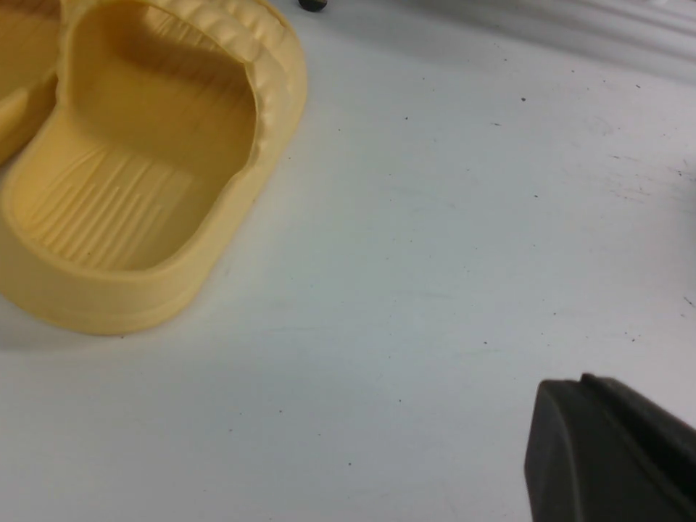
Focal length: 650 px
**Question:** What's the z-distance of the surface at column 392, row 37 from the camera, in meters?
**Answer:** 0.468m.

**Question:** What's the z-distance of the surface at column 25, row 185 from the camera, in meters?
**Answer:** 0.235m.

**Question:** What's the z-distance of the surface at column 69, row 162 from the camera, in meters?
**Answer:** 0.265m.

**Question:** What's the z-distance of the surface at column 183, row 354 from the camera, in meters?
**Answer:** 0.237m.

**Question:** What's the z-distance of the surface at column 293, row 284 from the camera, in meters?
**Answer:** 0.275m.

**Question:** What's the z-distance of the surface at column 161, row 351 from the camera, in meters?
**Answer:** 0.235m.

